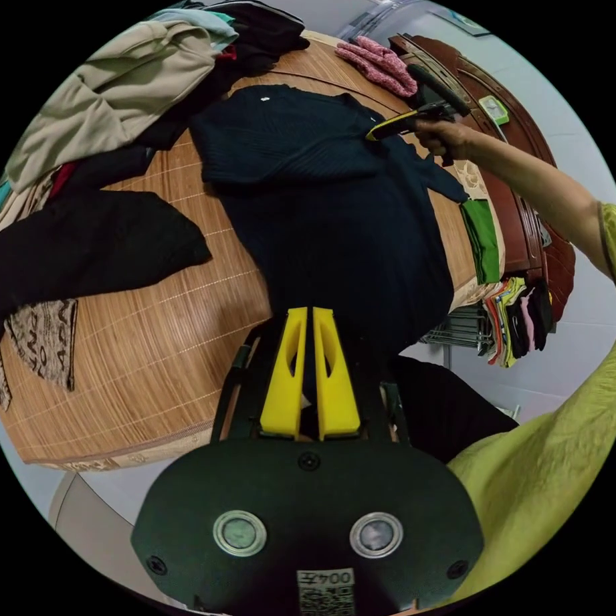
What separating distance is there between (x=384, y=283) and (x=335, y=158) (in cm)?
30.5

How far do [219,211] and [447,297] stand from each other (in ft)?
2.072

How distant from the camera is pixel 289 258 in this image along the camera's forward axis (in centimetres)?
29.5

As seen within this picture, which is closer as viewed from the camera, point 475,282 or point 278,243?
point 278,243

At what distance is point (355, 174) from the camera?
36.9cm

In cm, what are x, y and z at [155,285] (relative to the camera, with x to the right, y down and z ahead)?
(-22.3, -3.4, 22.3)

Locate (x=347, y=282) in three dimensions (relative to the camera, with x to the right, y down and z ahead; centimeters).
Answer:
(7.3, -4.7, 34.4)

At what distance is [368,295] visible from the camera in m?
0.364

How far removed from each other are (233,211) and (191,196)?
0.268 feet

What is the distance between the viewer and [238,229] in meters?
0.270

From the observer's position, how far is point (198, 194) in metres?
0.248

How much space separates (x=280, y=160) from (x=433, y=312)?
0.524 m

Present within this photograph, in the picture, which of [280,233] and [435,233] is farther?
[435,233]

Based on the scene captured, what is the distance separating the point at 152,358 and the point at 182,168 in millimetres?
318

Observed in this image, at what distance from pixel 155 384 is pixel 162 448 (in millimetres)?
123

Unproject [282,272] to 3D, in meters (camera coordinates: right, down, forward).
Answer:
(-0.039, -0.055, 0.290)

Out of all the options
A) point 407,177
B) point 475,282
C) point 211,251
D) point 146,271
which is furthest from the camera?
point 475,282

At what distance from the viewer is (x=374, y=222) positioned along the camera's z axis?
379mm

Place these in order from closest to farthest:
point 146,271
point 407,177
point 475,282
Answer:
1. point 146,271
2. point 407,177
3. point 475,282

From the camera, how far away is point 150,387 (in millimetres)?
210

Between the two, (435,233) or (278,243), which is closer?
(278,243)

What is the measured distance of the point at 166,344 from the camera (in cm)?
22.7

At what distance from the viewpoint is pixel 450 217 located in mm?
578
